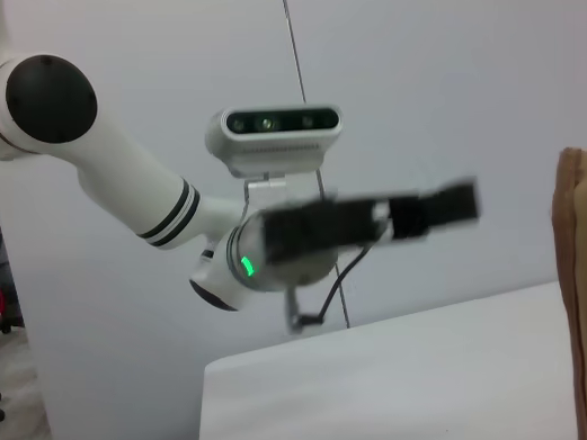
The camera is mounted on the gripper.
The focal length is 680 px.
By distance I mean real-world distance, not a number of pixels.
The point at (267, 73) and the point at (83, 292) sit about 35.5 cm from each other.
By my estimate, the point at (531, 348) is 67.4 cm from the camera.
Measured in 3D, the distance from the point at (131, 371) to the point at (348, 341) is 27.9 cm.
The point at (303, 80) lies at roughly 85.2 cm from the camera.
